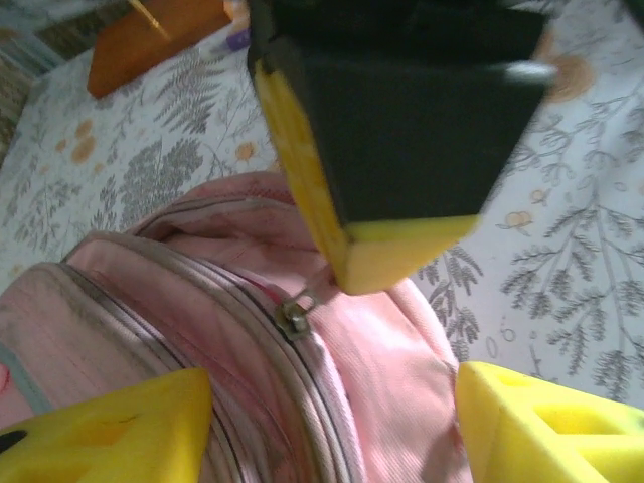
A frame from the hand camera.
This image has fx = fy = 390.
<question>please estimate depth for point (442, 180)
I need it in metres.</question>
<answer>Looks like 0.084 m.</answer>
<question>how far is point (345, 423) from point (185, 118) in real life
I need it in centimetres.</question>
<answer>I get 38.5 cm.</answer>
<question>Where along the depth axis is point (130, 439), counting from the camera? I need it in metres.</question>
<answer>0.063 m, roughly.</answer>
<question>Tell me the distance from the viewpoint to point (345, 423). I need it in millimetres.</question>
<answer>Roughly 107 mm.</answer>
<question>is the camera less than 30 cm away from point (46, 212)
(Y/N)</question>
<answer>N.</answer>
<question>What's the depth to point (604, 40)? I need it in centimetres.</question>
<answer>Roughly 25.6 cm from the viewpoint.</answer>
